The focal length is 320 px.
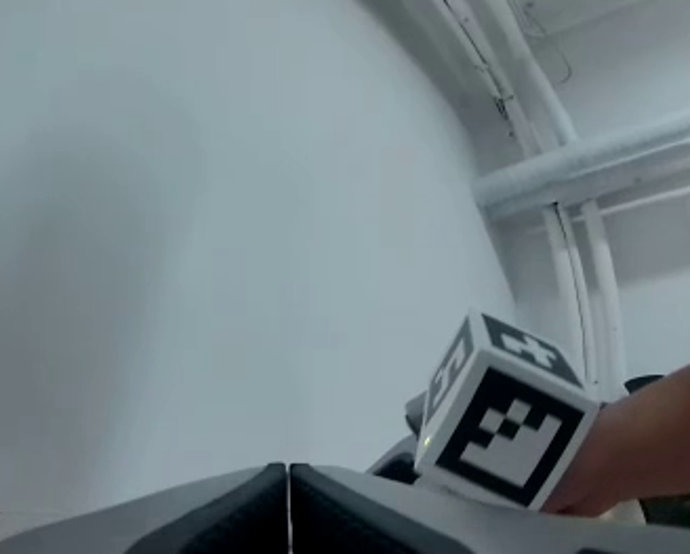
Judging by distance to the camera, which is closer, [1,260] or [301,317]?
[1,260]

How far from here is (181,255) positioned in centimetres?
34.9

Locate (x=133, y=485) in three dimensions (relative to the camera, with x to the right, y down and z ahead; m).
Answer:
(-0.217, 0.222, 0.245)

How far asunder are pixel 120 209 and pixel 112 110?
0.14 metres

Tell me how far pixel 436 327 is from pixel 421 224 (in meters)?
0.27

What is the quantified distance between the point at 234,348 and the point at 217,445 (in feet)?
0.41

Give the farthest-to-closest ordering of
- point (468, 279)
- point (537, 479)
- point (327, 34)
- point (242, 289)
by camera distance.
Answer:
point (468, 279) > point (327, 34) > point (242, 289) > point (537, 479)

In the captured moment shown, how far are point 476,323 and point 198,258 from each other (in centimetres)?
32.4

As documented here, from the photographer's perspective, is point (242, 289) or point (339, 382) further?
point (339, 382)

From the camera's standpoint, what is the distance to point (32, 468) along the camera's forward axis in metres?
0.17

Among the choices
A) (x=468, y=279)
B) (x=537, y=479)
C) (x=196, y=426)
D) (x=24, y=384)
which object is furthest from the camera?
(x=468, y=279)

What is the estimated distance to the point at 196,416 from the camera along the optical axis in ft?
1.06

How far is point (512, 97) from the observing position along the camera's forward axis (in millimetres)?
1447

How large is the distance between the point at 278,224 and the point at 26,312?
0.35 m

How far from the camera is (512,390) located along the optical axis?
0.413 feet

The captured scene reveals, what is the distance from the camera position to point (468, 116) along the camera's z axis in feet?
5.02

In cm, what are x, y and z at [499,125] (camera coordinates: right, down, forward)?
(80.1, -77.1, 153.9)

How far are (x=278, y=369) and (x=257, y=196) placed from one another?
256 mm

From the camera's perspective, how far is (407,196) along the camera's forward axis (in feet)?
2.69

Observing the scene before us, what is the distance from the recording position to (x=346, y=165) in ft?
2.11

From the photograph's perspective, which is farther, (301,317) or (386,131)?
(386,131)

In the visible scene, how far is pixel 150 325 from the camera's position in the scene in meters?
0.30

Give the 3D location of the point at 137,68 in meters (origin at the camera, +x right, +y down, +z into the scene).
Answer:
(-0.266, -0.296, 0.339)
